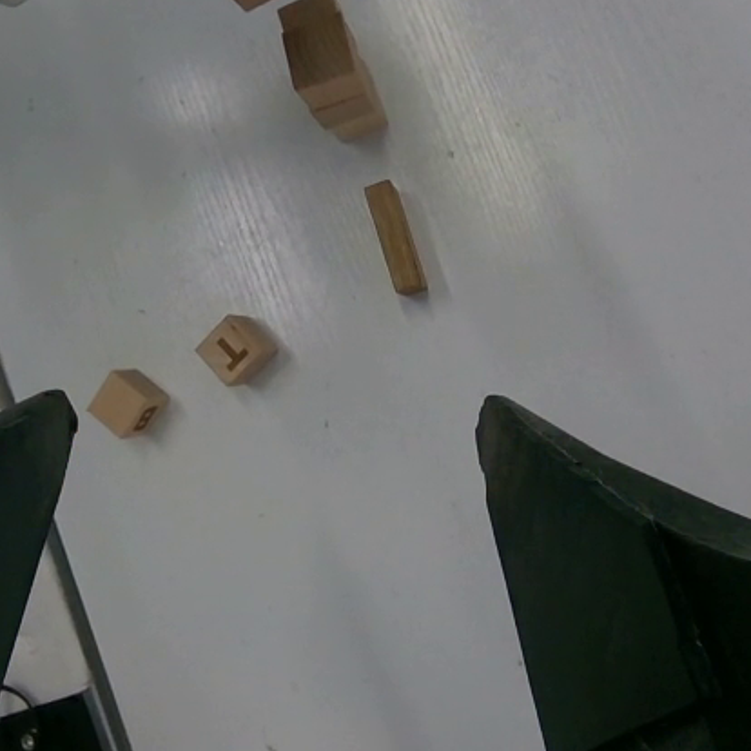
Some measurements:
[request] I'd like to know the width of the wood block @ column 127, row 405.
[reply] 37mm
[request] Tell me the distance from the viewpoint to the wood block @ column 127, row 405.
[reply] 419mm
